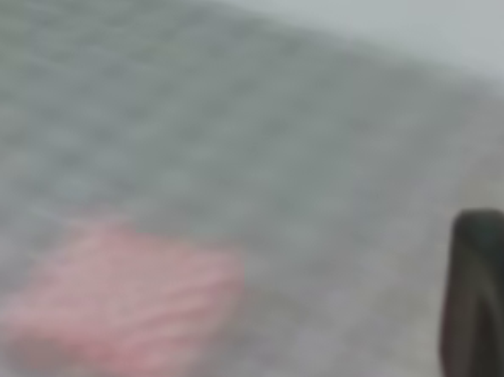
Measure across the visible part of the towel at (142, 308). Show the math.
True span ~ 11.2 cm
Opposite edges: (34, 270), (215, 334)
Span in the image = sqrt((215 - 34)**2 + (334 - 270)**2) = 192 px
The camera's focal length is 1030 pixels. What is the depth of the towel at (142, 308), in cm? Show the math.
Distance from the camera = focal length * true span / span in the image = 1030 * 11.2 / 192 = 60.1 cm
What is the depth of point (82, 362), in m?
0.542
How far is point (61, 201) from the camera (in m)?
0.672
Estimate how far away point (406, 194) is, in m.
0.694
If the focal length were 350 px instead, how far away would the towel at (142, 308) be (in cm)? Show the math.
Distance from the camera = focal length * true span / span in the image = 350 * 11.2 / 192 = 20.4 cm
